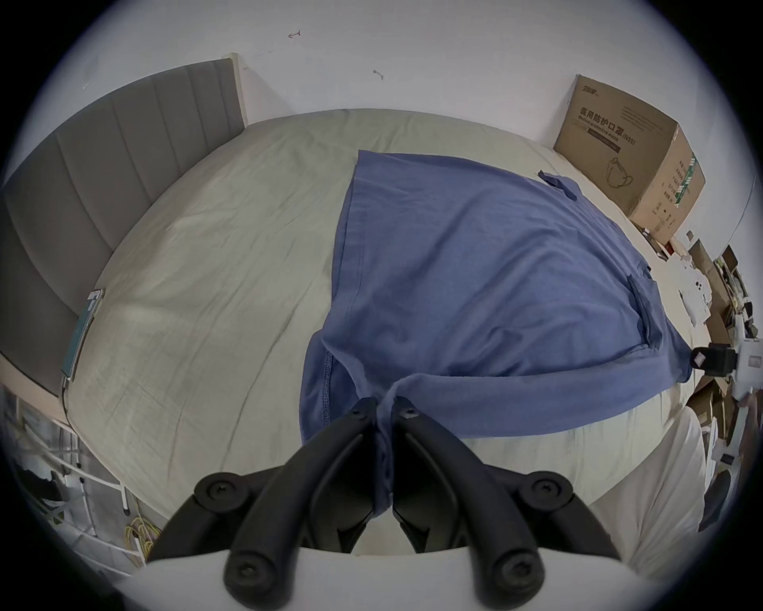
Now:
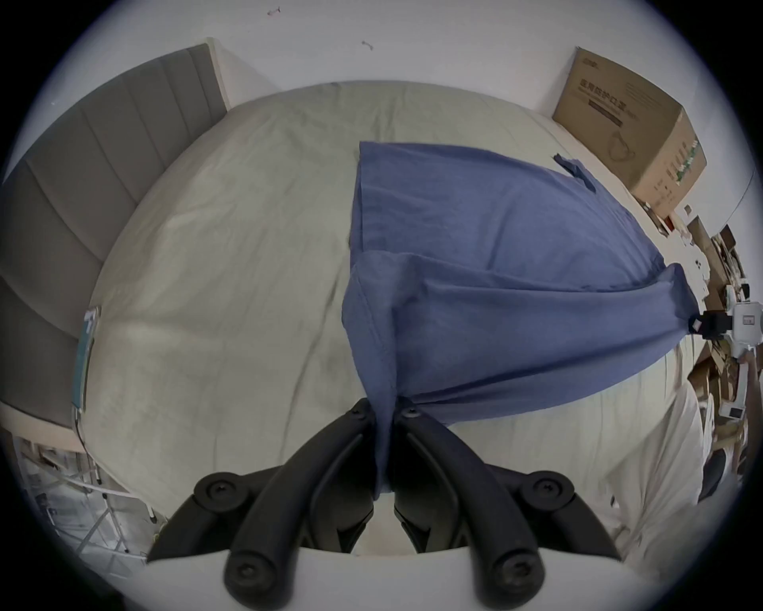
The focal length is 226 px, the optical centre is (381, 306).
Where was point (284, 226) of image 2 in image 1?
[275, 233]
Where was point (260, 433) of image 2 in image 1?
[222, 409]
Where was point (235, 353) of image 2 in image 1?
[214, 336]
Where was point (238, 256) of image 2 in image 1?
[232, 255]
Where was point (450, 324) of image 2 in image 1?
[413, 326]
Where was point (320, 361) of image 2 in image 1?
[285, 349]
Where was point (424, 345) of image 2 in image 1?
[384, 343]
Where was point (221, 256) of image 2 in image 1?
[218, 254]
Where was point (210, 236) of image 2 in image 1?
[211, 237]
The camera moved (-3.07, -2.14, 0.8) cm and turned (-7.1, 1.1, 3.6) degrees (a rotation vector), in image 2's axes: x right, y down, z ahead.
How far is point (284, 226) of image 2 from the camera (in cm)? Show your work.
In image 1: (275, 233)
Lens distortion: too large to triangulate
Estimated depth: about 20.6 cm
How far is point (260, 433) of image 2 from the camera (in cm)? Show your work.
In image 1: (222, 409)
Lens distortion: too large to triangulate
Estimated depth: about 12.6 cm
